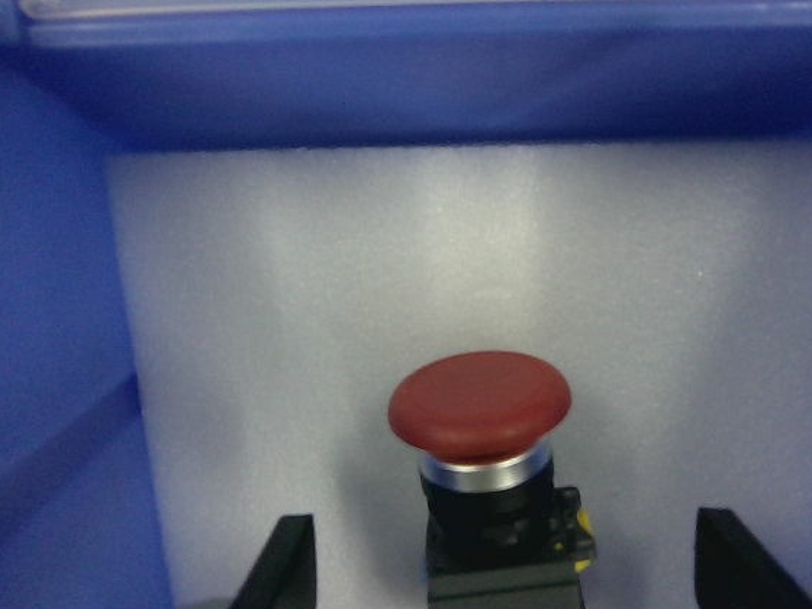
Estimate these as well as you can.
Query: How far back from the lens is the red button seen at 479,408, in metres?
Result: 0.138 m
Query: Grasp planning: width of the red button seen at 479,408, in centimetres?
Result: 3.9 cm
